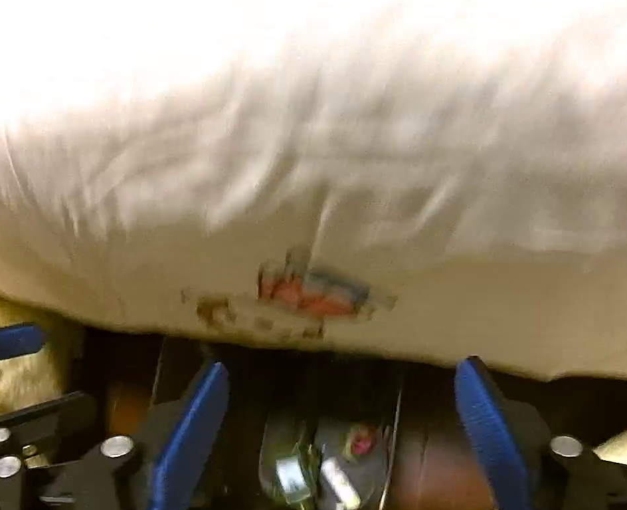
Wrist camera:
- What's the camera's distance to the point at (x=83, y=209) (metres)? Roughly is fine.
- 0.14 m
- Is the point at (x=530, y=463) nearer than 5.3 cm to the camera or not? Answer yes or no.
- no
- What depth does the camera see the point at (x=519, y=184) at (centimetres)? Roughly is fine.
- 9 cm
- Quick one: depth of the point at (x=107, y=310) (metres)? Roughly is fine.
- 0.27 m
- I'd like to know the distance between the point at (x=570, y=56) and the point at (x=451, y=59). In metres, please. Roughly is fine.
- 0.03 m
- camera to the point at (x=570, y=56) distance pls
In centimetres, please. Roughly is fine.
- 7 cm
